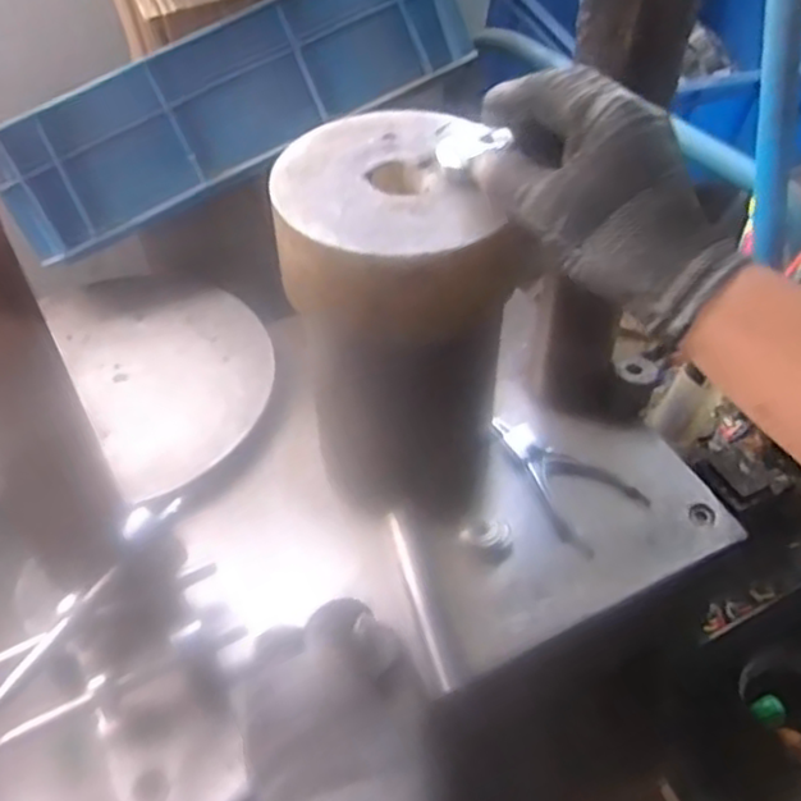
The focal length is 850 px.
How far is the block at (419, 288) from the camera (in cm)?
57.3
